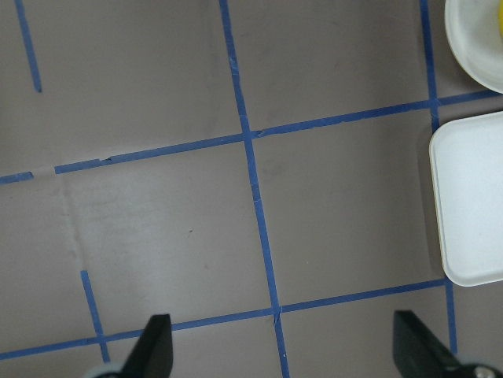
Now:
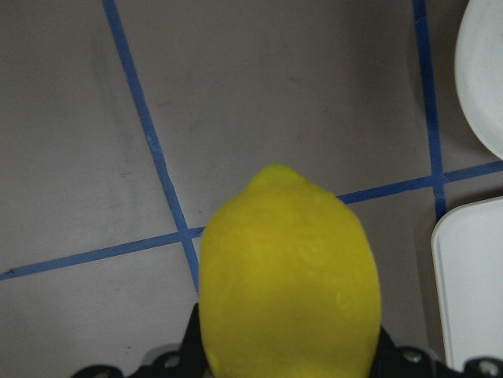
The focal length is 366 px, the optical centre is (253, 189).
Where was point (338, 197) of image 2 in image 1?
[361, 112]
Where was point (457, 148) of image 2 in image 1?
[447, 80]
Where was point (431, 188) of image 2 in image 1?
[428, 109]
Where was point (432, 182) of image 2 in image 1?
[429, 104]
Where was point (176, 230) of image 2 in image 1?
[241, 131]
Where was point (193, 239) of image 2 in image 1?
[253, 140]
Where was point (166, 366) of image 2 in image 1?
on the gripper
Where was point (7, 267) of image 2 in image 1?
[108, 155]
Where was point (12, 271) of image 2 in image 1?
[110, 158]
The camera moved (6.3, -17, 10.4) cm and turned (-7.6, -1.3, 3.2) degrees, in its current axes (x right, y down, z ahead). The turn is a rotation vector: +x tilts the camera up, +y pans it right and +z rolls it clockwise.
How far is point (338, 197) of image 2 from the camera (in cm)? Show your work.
In image 1: (361, 112)
Lens distortion: small
With the camera's turn undone = (361, 112) rotated by (7.6, 1.3, -3.2) degrees = (368, 52)
Shift in y = 52 - 197 = -145 px
Pixels from centre = 52 - 189 = -137 px
Depth = (focal length * move down - pixels from centre * move ahead) / shift = (366 * (-17) - (-137) * 10.4) / (-145) = (-6222 - (-1424.8)) / (-145) = -4797.2 / (-145) = 33.1 cm
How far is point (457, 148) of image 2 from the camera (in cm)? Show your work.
In image 1: (447, 80)
Lens distortion: small
With the camera's turn undone = (447, 80) rotated by (7.6, 1.3, -3.2) degrees = (460, 11)
Shift in y = 11 - 148 = -137 px
Pixels from centre = 11 - 189 = -178 px
Depth = (focal length * move down - pixels from centre * move ahead) / shift = (366 * (-17) - (-178) * 10.4) / (-137) = (-6222 - (-1851.2)) / (-137) = -4370.8 / (-137) = 31.9 cm
